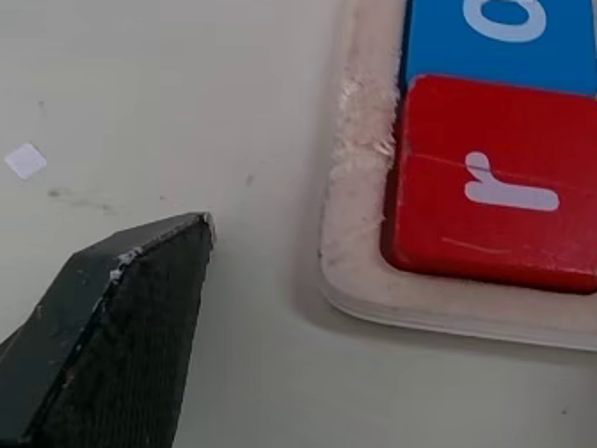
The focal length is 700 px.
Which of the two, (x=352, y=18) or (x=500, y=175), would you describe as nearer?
(x=500, y=175)

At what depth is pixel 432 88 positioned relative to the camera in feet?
0.350

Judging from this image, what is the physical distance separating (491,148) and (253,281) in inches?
1.59

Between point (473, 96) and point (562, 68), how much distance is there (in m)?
0.017

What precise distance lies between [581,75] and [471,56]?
0.72 inches

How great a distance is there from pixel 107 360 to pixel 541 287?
5.9 cm

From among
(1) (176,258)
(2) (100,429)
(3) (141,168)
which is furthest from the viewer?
(3) (141,168)

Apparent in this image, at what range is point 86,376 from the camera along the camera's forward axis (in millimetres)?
68

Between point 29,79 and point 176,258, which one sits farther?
point 29,79

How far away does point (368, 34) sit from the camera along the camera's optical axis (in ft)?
0.388

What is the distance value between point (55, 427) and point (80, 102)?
69 millimetres

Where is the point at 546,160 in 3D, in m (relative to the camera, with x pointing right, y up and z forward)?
(0.037, 0.009, 0.101)

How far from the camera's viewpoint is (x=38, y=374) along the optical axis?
6.6cm

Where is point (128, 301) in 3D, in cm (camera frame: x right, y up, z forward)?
(-1.7, -0.8, 7.6)

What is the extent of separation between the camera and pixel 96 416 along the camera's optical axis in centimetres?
6.9

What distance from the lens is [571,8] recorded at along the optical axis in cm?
11.6

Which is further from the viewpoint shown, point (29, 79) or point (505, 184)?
point (29, 79)

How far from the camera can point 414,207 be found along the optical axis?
0.323ft

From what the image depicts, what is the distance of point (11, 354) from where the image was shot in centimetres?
6.9

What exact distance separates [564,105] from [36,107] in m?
0.085

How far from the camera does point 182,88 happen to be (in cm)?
12.0

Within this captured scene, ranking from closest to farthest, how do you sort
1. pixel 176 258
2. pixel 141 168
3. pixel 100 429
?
pixel 100 429
pixel 176 258
pixel 141 168

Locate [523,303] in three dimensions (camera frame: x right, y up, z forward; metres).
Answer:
(0.032, -0.011, 0.097)
